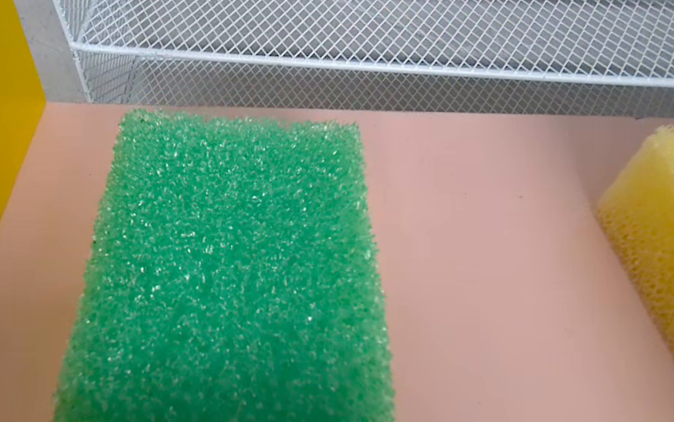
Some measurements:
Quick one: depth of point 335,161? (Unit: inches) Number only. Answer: 4.8
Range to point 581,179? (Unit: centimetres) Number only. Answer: 17.0
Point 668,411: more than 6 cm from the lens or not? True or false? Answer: True
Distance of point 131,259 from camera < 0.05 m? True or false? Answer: False
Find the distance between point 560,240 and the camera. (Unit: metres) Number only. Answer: 0.154
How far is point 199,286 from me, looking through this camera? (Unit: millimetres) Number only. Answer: 97
